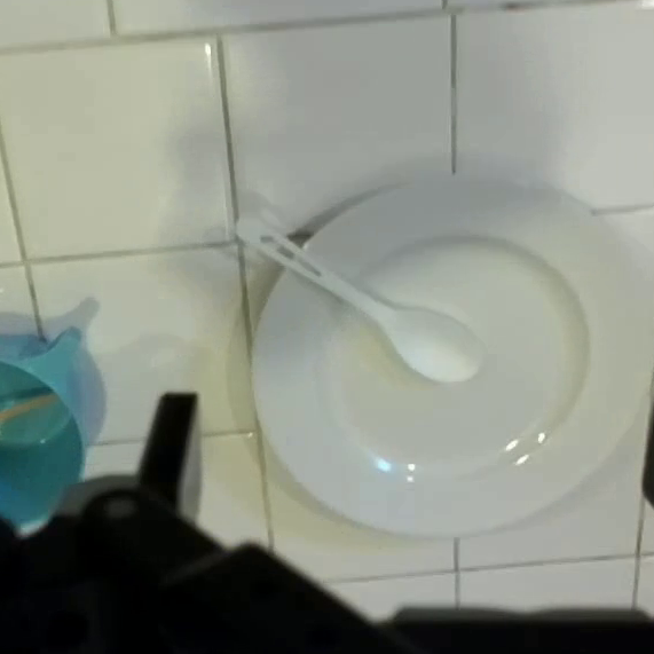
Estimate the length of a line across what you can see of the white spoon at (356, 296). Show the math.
Actual span: about 14.9 cm
Opposite edges: (238, 222), (477, 371)
Apparent span = sqrt((477 - 238)^2 + (371 - 222)^2) = 282 px
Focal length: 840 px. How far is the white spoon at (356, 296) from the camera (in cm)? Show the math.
Depth = focal length * actual span / apparent span = 840 * 14.9 / 282 = 44.4 cm
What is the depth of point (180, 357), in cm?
45.7
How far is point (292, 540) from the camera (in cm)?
50.3
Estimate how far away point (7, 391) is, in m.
0.458
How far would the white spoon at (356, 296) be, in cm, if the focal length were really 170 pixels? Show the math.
Depth = focal length * actual span / apparent span = 170 * 14.9 / 282 = 9.0 cm
